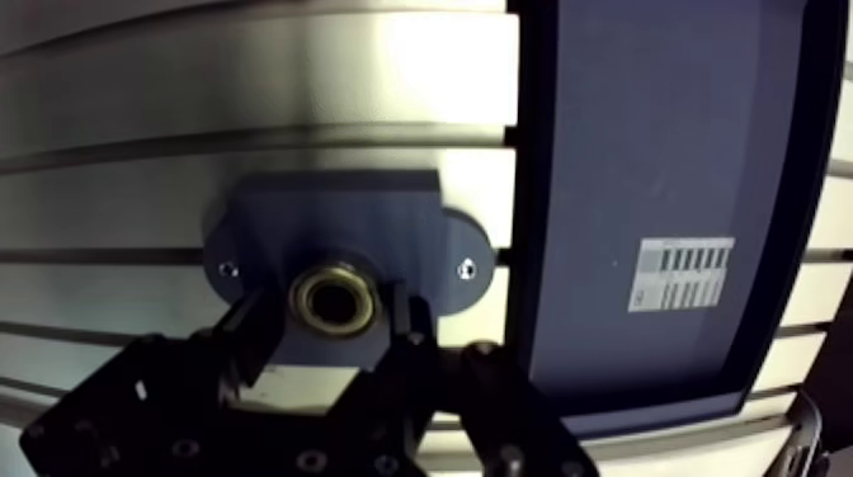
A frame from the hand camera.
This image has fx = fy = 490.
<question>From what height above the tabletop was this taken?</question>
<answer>About 172 millimetres</answer>
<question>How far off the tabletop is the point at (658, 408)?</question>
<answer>About 18 millimetres</answer>
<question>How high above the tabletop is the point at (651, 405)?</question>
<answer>About 16 millimetres</answer>
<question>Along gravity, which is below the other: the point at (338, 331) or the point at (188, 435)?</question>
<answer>The point at (338, 331)</answer>
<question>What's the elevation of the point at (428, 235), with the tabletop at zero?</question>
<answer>About 20 millimetres</answer>
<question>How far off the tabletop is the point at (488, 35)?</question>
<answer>About 0 millimetres</answer>
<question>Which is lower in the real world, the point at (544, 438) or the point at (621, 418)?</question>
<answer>The point at (621, 418)</answer>
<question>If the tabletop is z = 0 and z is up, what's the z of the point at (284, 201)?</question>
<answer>About 22 millimetres</answer>
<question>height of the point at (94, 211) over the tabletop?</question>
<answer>About 0 millimetres</answer>
